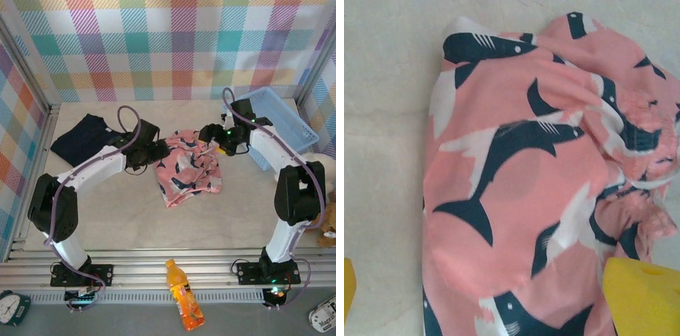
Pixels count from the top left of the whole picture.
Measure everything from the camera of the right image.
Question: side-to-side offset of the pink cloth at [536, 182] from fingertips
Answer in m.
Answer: For the pink cloth at [536, 182]: 0.04 meters to the right.

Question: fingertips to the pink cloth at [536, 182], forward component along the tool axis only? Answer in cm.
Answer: 9 centimeters along the approach axis.

